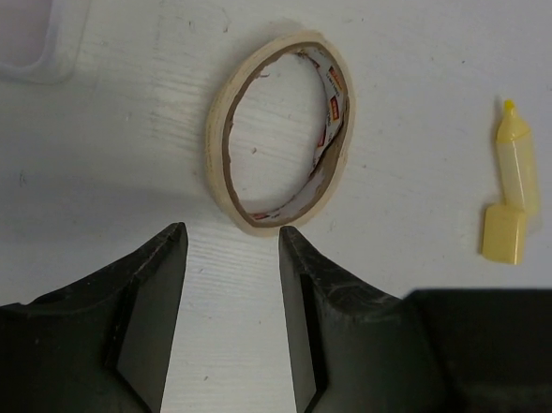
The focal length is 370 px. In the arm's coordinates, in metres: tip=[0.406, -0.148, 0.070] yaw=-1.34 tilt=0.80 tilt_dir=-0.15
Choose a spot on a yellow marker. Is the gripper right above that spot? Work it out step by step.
Yellow marker: at (513, 140)
Where the gripper would land: (201, 208)
Error right in the image ≈ 0.209 m
Error up in the image ≈ 0.035 m
Image right, in the arm's axes = (cos(yaw), sin(yaw)) = (cos(-1.34), sin(-1.34)) = (0.229, -0.973)
Image up, in the arm's axes = (-sin(yaw), cos(yaw)) = (0.973, 0.229)
Move = error right × image right + error up × image up = 0.209 × (0.229, -0.973) + 0.035 × (0.973, 0.229) = (0.082, -0.195) m
Goal = tip + move = (0.406, -0.148) + (0.082, -0.195) = (0.488, -0.343) m
Distance to move = √(0.082² + (-0.195)²) = 0.212 m
Lined up (within 0.02 m)? 0.212 ≥ 0.02, so no
